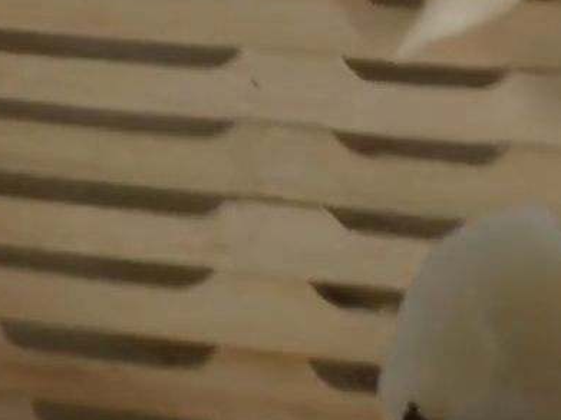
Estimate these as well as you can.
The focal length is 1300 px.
- How far does the camera sit from point (213,25)? Use cm. Roughly is fine.
- 25 centimeters.
- What is the direct line distance between point (277,341) and point (455,397)? Use cm. Roughly is fine.
- 13 centimeters.
- depth of point (188,331) relative to point (455,397), how much more
Use cm. Roughly is fine.
- 13 centimeters.
- I want to know how far point (204,103) is from the camera. Use cm. Roughly is fine.
- 25 centimeters.
- What is the depth value of point (29,245)? Use cm. Roughly is fine.
- 25 centimeters.
